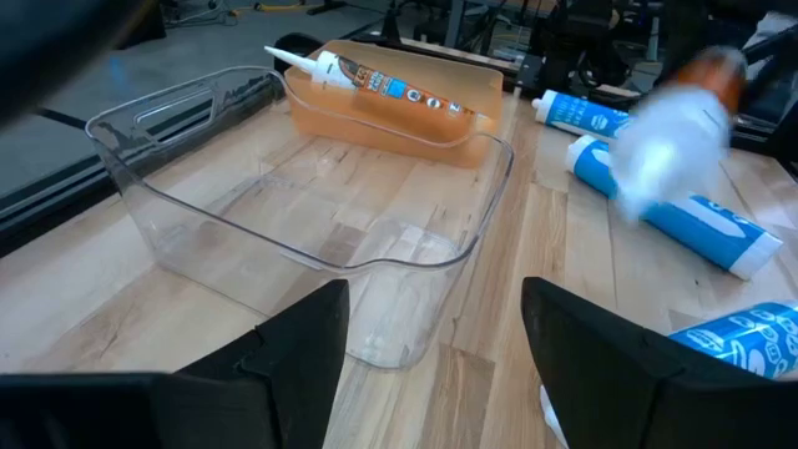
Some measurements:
What forward advance puts the fingertips level with the white nozzle at [306, 64]? (Unit: centimeters)

41.9

Sideways adjustment for the white nozzle at [306, 64]? (Unit: centimeters) Use signs: + is right.

-12.6

